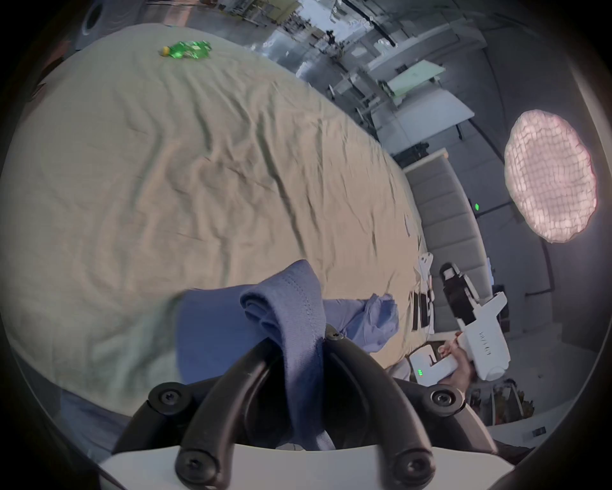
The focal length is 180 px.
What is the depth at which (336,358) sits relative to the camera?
0.071 meters

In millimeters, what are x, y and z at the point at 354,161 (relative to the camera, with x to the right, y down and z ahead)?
(178, -307, 606)

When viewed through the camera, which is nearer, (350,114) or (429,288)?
(429,288)

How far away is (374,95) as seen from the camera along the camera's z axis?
337.3 cm

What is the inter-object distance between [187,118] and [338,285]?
44.5cm

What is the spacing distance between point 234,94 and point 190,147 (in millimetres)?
229

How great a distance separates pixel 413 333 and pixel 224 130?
84.2cm

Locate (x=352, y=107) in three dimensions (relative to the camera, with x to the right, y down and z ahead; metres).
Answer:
(0.901, -2.693, 2.805)

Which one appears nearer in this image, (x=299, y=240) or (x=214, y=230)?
(x=214, y=230)

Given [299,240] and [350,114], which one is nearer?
[299,240]

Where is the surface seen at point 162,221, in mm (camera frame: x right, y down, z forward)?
(-184, -32, 185)

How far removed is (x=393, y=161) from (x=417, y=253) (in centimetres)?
68.8

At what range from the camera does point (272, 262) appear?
0.279 meters

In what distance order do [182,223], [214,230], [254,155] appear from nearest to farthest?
[182,223] → [214,230] → [254,155]

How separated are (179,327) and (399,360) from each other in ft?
1.988

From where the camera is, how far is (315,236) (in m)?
0.357

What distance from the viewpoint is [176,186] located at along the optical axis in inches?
8.07

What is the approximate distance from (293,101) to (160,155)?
0.485 metres

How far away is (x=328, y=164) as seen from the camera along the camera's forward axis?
474 mm

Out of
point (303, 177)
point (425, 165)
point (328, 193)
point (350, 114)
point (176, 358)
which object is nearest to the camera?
point (176, 358)

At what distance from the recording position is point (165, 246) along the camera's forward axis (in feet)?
0.596

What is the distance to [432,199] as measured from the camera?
0.954 m

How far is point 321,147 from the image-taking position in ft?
1.586
